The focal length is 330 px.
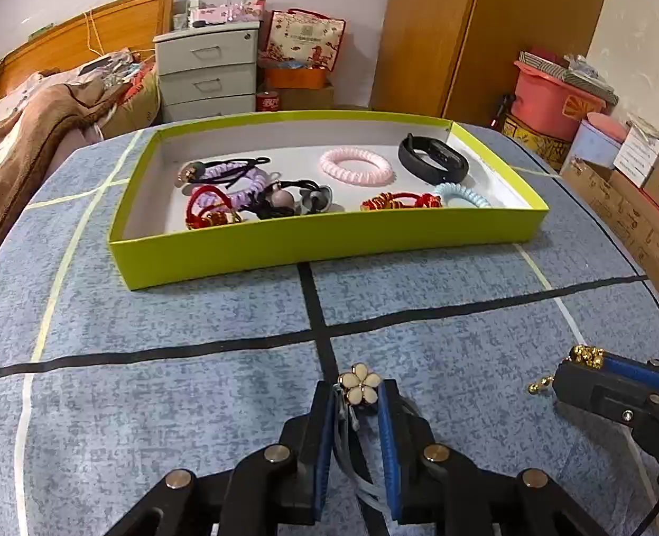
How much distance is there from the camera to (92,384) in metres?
0.110

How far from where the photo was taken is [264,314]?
0.483ft

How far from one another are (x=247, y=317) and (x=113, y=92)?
1.169m

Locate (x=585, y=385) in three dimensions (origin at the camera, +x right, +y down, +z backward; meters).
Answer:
(0.102, 0.044, -0.094)

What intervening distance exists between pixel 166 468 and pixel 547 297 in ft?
0.733

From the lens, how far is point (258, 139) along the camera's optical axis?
10.11 inches

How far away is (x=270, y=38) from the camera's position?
1197 millimetres

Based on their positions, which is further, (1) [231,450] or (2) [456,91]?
(2) [456,91]

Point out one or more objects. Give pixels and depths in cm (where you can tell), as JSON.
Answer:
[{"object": "black band", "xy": [432, 158]}, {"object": "light blue coil", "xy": [462, 192], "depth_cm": 23.3}, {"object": "cream flower charm", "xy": [360, 385], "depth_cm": 11.3}, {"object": "pink coil tie", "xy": [355, 165]}, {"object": "lime-green tray", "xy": [328, 243], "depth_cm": 16.5}]

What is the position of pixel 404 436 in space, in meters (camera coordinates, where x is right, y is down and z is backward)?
(0.020, 0.046, -0.080)

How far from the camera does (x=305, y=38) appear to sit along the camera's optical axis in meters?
1.224

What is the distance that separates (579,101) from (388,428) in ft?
3.720

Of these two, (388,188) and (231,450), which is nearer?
(231,450)

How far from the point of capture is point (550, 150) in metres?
0.848

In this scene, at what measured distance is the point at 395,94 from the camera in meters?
1.293

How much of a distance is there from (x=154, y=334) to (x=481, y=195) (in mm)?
252

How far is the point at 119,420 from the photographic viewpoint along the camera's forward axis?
10.2 cm

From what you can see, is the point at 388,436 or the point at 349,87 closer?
the point at 388,436
